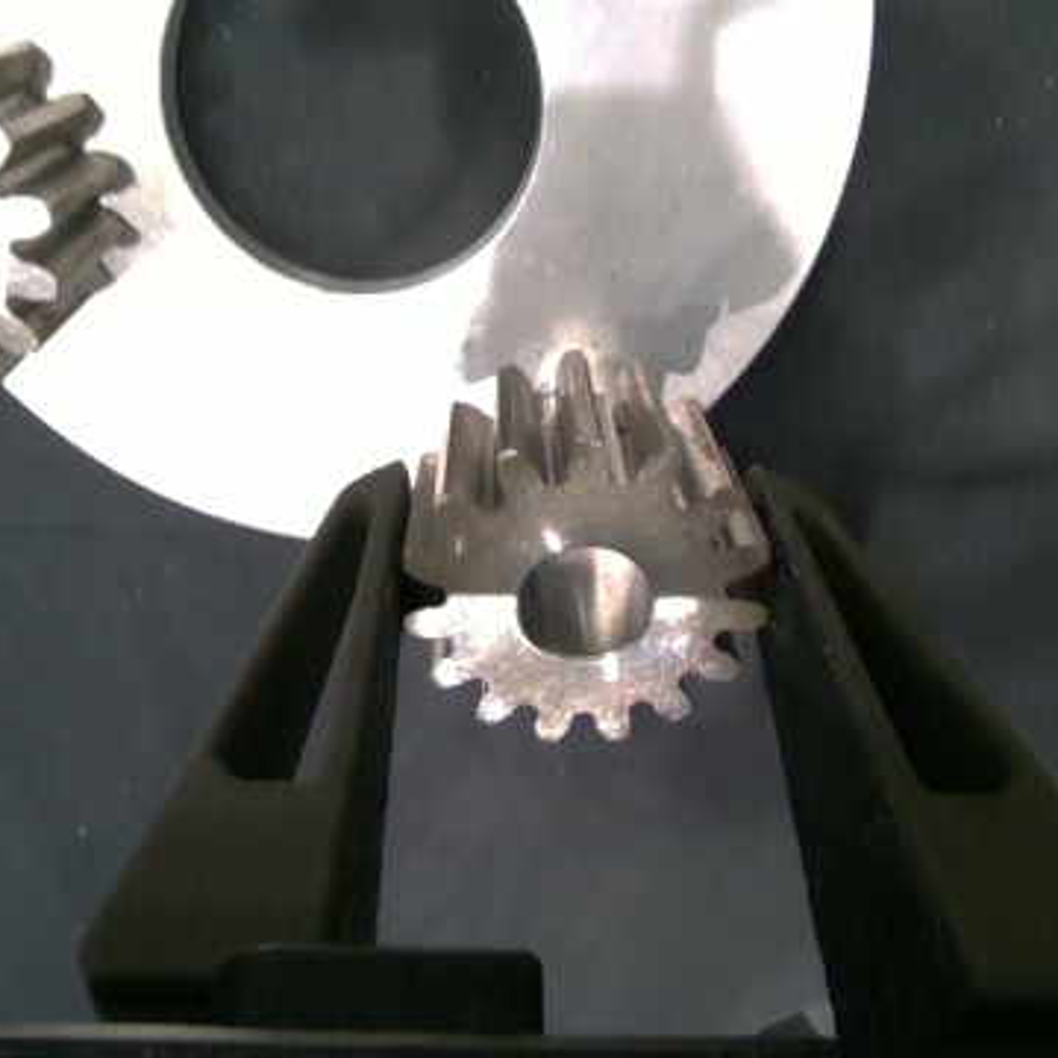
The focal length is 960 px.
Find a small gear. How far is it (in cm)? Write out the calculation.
Location: (589, 542)
Endpoints: (407, 546), (768, 546)
Apparent span = 768 - 407 = 361 px
Real span ≈ 3.9 cm
Depth = focal length · real span / apparent span = 960 · 3.9 / 361 = 10.4 cm
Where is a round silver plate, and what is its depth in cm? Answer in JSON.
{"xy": [248, 377], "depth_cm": 15.0}
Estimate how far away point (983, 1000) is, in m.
0.06
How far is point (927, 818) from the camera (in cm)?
7.3
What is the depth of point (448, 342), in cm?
14.8
